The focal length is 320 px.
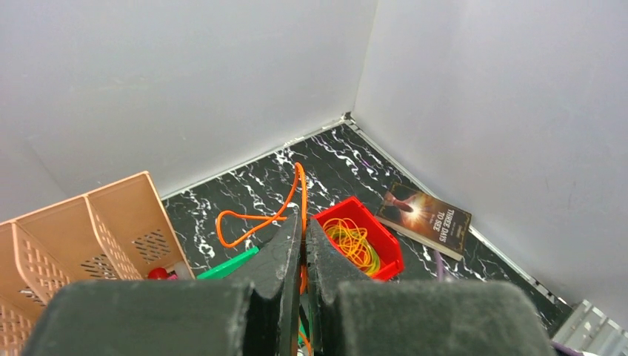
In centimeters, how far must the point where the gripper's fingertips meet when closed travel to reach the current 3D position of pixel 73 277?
52.7

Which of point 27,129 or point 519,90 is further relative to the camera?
point 519,90

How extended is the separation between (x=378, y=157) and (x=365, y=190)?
13.7 centimetres

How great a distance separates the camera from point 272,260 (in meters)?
0.089

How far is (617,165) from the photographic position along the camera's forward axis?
51.4 centimetres

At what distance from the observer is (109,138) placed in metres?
0.621

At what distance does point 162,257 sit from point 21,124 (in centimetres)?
31.9

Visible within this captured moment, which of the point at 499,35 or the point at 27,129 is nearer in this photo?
the point at 27,129

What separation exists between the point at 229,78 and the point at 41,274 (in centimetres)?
48.2

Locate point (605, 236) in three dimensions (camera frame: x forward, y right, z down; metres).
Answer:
(0.569, 0.535, 0.099)

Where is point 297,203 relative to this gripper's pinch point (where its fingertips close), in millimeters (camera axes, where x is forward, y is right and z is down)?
(631, -24, 37)

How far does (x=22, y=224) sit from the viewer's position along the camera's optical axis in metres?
0.396

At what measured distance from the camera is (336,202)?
31.24 inches

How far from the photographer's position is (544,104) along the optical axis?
564 millimetres

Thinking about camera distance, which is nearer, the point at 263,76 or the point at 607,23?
the point at 607,23

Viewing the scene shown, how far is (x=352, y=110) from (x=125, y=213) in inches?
29.28

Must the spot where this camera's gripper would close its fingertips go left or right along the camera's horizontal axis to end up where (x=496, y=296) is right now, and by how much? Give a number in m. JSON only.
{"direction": "right", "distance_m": 0.022}

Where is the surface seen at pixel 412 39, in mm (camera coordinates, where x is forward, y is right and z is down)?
(739, 243, -328)

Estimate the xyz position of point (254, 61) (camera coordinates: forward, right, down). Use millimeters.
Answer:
(706, -119, -263)

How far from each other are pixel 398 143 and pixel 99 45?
2.383 feet

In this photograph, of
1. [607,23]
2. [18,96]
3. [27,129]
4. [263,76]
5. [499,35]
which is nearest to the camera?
[607,23]

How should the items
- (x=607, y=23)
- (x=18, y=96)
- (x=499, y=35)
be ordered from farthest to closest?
1. (x=499, y=35)
2. (x=18, y=96)
3. (x=607, y=23)

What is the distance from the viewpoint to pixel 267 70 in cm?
74.1

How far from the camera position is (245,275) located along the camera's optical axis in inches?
3.13

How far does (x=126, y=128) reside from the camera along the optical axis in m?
0.630

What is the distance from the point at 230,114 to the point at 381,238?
0.445 meters

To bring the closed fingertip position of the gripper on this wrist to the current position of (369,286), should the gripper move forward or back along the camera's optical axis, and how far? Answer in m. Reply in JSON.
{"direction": "back", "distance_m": 0.116}
